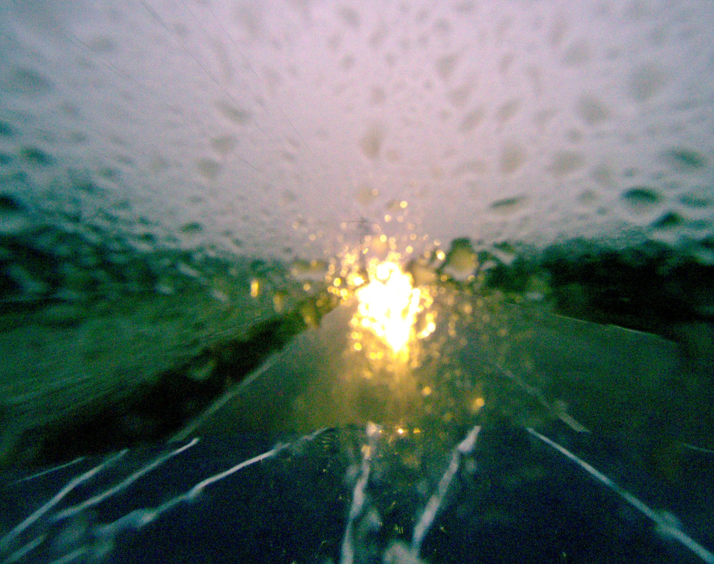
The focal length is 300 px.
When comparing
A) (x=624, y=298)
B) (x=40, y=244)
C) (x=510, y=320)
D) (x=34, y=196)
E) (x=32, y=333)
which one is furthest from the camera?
(x=40, y=244)

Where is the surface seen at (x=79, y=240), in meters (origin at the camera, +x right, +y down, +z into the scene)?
(-49.75, -7.61, 58.26)

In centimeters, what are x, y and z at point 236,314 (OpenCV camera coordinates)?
(-1346, 372, 3549)

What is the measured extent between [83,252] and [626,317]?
77.1 metres

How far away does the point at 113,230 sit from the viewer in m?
62.4

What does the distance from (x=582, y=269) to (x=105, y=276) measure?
251 feet

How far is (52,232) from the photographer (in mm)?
54316

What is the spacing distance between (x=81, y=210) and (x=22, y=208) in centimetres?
718

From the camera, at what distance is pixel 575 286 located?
932 inches

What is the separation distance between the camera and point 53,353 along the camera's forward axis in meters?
20.2

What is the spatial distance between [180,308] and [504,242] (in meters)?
47.3

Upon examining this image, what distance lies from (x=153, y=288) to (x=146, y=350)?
7518cm

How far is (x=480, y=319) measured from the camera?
32.9 feet

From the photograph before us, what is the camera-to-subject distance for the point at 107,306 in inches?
1838

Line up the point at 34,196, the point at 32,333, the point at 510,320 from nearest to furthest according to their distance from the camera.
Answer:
the point at 510,320 < the point at 32,333 < the point at 34,196

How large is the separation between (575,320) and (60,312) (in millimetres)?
53698

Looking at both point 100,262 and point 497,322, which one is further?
point 100,262

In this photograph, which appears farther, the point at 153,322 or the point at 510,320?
the point at 153,322

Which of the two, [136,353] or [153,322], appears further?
[153,322]

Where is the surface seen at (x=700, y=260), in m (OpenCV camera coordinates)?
(19.65, -1.21, 15.71)

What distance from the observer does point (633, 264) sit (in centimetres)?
2007

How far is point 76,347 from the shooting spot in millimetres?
21672

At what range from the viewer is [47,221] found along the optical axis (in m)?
53.8
